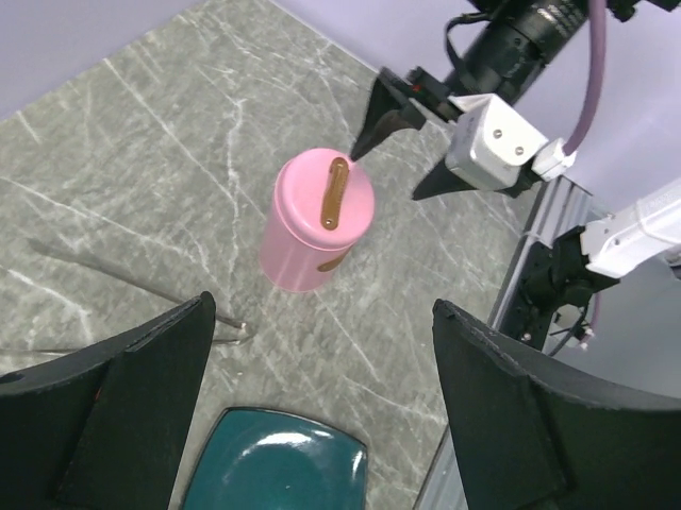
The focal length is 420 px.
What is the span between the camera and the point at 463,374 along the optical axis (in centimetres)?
11.3

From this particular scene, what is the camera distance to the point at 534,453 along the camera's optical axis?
0.071 metres

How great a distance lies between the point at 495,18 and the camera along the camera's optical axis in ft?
0.990

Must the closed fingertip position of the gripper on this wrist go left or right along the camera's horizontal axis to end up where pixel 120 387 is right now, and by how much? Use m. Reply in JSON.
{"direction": "left", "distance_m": 0.040}

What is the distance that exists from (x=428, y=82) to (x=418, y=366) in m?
0.368

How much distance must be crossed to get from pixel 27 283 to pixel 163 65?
39.0 cm

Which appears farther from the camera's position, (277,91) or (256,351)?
(277,91)

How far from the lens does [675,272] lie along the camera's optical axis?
78.3cm

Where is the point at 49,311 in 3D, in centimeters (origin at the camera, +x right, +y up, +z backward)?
(-32.4, -6.1, -46.1)

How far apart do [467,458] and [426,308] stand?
498mm

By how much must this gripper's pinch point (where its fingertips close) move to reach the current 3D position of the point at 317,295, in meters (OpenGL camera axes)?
(-0.023, -0.034, -0.411)

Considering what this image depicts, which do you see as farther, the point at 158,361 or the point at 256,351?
the point at 256,351

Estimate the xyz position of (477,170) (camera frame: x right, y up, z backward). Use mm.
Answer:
(87, 55, -262)

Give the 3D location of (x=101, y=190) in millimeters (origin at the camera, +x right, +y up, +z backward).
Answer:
(-309, 87, -538)

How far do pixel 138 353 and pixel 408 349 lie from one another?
1.636ft

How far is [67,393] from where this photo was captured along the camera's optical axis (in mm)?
71

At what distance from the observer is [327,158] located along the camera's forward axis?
1.422 feet

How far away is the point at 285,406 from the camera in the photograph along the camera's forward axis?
19.26 inches

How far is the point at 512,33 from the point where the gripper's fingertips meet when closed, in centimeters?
26.3

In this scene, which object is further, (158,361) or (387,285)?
(387,285)

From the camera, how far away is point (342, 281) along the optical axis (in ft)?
1.902

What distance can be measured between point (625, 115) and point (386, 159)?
400 millimetres

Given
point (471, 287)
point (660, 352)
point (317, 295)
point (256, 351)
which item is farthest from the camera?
point (660, 352)

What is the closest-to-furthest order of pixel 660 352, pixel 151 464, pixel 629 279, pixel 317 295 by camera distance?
1. pixel 151 464
2. pixel 317 295
3. pixel 660 352
4. pixel 629 279

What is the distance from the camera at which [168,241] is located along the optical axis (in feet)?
1.750

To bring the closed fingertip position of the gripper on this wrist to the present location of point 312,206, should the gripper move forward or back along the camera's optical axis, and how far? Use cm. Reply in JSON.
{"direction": "forward", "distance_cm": 26.6}
